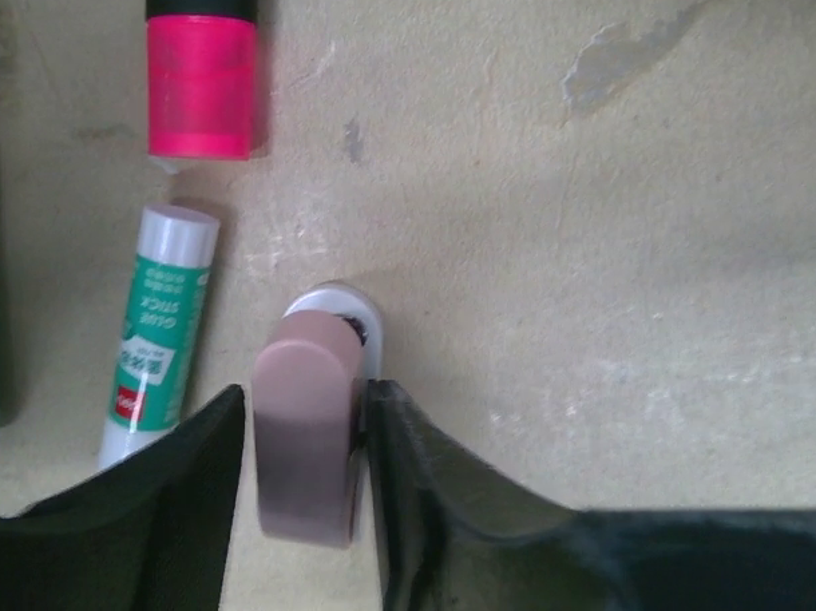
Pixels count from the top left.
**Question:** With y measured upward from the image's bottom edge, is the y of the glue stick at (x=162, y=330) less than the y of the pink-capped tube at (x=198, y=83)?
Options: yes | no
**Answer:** yes

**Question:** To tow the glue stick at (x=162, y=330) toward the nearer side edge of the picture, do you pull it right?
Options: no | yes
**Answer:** no

